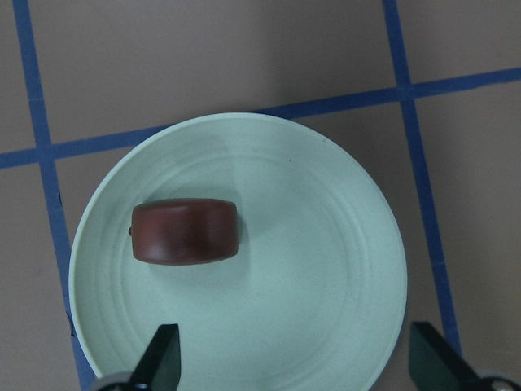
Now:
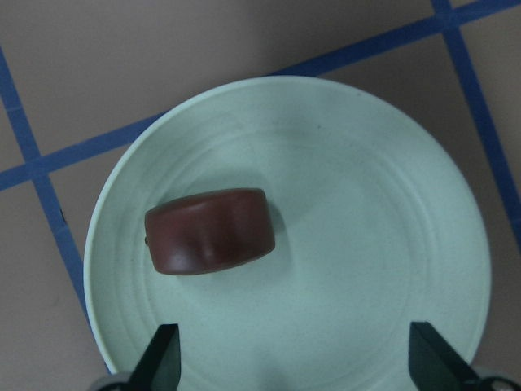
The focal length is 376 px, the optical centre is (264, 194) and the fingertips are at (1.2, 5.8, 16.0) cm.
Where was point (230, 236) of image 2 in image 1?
[201, 237]
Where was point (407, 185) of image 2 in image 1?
[353, 220]
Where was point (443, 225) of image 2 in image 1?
[376, 257]
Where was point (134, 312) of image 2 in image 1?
[107, 291]
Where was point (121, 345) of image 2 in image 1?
[91, 318]
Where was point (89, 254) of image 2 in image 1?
[79, 234]
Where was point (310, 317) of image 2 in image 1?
[257, 319]
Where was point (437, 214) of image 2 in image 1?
[373, 247]
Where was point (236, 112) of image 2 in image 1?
[224, 136]
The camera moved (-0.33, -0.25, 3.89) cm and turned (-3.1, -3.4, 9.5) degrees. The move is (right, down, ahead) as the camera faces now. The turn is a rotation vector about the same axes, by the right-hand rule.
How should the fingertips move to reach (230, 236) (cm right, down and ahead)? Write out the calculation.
In image 1: (201, 237)
Lens distortion: small
Without the rotation = (201, 237) rotated by (3.1, 3.4, -9.5) degrees = (230, 224)
Shift in y = 224 − 236 = -12 px
Pixels from centre = 224 − 194 = 30 px
Depth = (focal length × move down − pixels from centre × move ahead) ÷ shift = (376 × (-0.25) − 30 × 3.89) ÷ (-12) = (-94 − 116.7) ÷ (-12) = -210.7 ÷ (-12) = 17.6 cm
Right of the camera = (x − centre x) × depth ÷ focal length = (230 − 264) × 17.6 ÷ 376 = -1.6 cm
Down from the camera = (y − centre y) × depth ÷ focal length = (236 − 194) × 17.6 ÷ 376 = 2.0 cm
Offset = (right, down, depth) − fingertips = (-1.6, 2.0, 17.6) − (1.2, 5.8, 16.0) = (-2.8, -3.8, 1.6) cm
Between the fingers? no
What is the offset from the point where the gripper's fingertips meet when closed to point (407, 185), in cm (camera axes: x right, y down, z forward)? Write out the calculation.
In image 1: (353, 220)
Lens distortion: small
Without the rotation = (353, 220) rotated by (3.1, 3.4, -9.5) degrees = (378, 183)
Shift in x = 378 − 407 = -29 px
Pixels from centre = 378 − 264 = 114 px
Depth = (focal length × move right − pixels from centre × move ahead) ÷ shift = (376 × (-0.33) − 114 × 3.89) ÷ (-29) = (-124.08 − 443.46) ÷ (-29) = -567.54 ÷ (-29) = 19.6 cm
Right of the camera = (x − centre x) × depth ÷ focal length = (407 − 264) × 19.6 ÷ 376 = 7.5 cm
Down from the camera = (y − centre y) × depth ÷ focal length = (185 − 194) × 19.6 ÷ 376 = -0.5 cm
Offset = (right, down, depth) − fingertips = (7.5, -0.5, 19.6) − (1.2, 5.8, 16.0) = (6.3, -6.3, 3.6) cm
Between the fingers? no
